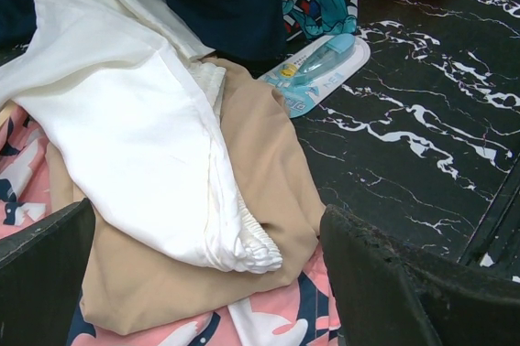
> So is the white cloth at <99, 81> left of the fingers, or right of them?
Left.
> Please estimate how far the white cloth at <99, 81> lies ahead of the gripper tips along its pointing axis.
10.2 inches.
